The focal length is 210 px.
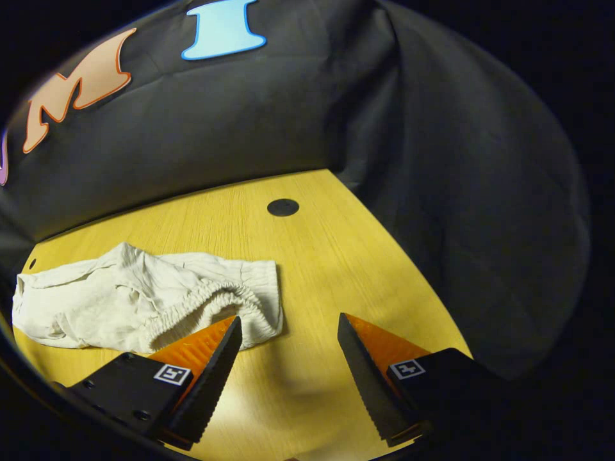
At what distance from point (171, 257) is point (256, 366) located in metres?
0.216

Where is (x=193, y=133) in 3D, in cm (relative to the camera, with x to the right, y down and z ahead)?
(-21.9, -22.2, 31.6)

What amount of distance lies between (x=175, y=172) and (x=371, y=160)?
47.1cm

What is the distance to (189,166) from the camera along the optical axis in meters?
0.362

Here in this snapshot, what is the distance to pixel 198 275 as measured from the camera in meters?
0.223

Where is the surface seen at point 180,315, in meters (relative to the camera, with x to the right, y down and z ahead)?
(-0.117, 0.091, 0.150)

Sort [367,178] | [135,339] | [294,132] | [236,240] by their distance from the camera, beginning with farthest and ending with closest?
[367,178] → [294,132] → [236,240] → [135,339]

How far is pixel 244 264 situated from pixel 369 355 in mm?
205

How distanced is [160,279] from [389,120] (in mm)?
590

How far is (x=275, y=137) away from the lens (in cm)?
39.0

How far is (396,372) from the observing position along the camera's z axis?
0.206 ft

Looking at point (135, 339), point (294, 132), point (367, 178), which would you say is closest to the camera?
point (135, 339)

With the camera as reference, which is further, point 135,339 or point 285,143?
point 285,143

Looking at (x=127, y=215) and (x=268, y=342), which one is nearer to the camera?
(x=268, y=342)

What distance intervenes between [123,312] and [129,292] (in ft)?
0.104

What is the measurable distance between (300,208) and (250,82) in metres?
0.303

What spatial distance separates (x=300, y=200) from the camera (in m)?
0.384

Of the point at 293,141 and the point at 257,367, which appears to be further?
the point at 293,141

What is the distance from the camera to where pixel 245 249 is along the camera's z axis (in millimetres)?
286

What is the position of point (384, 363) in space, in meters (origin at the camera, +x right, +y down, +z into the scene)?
(0.041, 0.074, 0.077)

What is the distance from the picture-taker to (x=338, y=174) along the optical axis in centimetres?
51.6

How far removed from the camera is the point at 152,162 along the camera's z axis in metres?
0.317

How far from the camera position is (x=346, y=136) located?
443 mm
